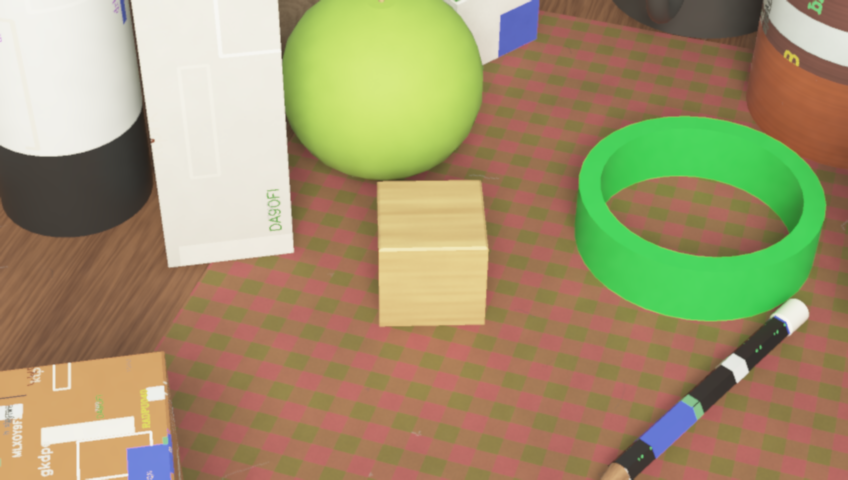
- Tell me which of the spot at pixel 448,177 and the spot at pixel 251,20 is more distant from the lens.
= spot at pixel 448,177
- Guess how far the block at 431,253 is from the lens. Give it in inches. Number only.
= 20.1
- Does the spot at pixel 772,393 appear closer to the camera than the spot at pixel 69,448 in this picture? (Y/N)
= N.
- What depth would a depth sensor at the camera report for the spot at pixel 180,404, in inches? Number only.
= 19.9
- For the log: distance between the spot at pixel 180,404 and the block at 431,253, in inches? Number only.
= 3.9
- Quick one: depth of the spot at pixel 176,119, in inches? Number only.
= 20.1
